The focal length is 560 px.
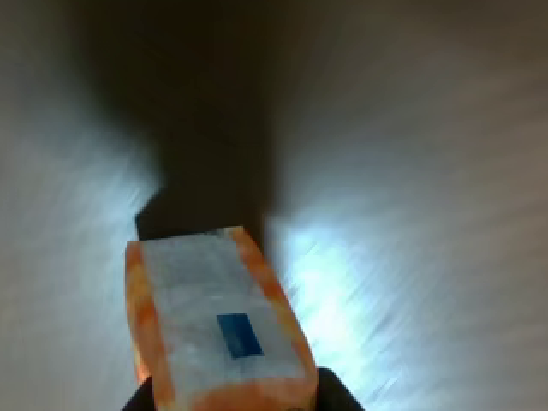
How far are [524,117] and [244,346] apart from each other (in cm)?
7.4

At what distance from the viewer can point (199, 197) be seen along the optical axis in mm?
116

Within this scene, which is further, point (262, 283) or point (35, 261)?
point (35, 261)

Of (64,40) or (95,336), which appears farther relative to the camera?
(95,336)

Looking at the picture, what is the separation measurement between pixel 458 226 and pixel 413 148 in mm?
22

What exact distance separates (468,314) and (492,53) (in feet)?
0.20

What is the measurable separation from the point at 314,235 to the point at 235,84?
0.04m

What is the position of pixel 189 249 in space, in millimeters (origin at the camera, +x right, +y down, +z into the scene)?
(-17, 9, 108)

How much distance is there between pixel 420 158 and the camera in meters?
0.12

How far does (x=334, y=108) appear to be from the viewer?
4.33 inches

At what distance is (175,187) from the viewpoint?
11.5 centimetres

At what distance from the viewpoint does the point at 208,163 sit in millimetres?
113

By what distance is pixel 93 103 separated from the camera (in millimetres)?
106

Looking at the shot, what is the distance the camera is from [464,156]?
116 mm

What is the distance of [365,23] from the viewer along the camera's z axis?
104mm

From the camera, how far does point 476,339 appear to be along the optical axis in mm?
136

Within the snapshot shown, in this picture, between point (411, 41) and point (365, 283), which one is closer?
point (411, 41)

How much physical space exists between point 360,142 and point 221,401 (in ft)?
0.20

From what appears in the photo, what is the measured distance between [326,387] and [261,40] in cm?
6.2

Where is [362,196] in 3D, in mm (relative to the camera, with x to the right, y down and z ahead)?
(18, -2, 118)

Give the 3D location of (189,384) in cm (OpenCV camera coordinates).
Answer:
(-1.1, 2.4, 7.4)
